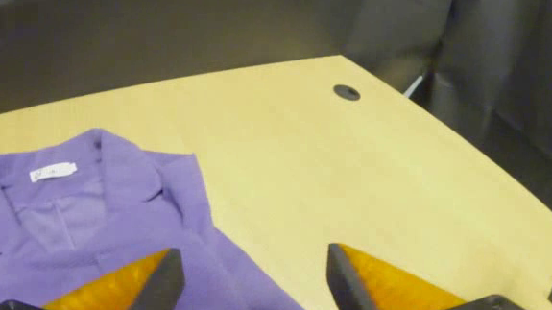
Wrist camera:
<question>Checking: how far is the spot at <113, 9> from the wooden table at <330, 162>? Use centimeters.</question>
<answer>Estimated: 36.2cm.</answer>
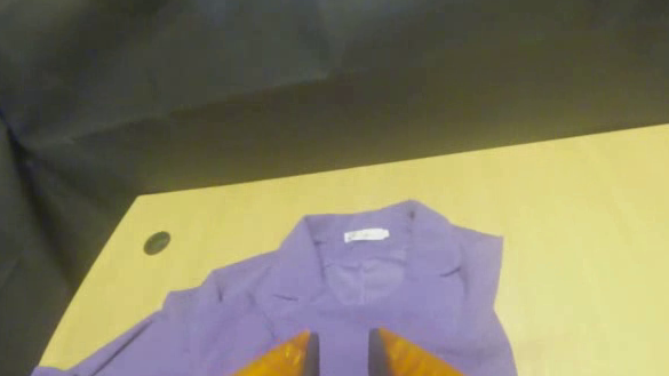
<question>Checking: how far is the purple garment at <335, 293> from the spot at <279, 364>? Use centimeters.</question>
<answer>Estimated: 28.2cm.</answer>
